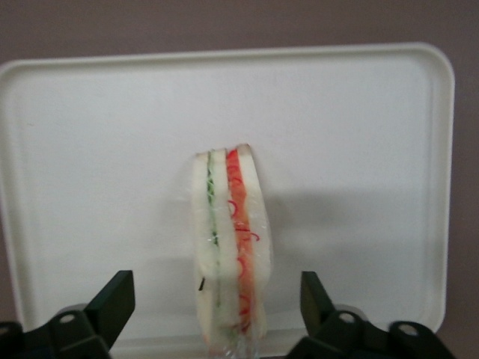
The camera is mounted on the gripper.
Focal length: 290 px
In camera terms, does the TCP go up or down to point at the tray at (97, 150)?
Up.

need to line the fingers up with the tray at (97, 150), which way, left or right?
Left.

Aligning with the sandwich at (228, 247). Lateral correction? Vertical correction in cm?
Right by 0.4 cm, then up by 0.8 cm.

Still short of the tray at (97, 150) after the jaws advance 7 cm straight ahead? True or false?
True.

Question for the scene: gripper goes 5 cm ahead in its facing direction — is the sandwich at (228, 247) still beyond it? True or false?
False.

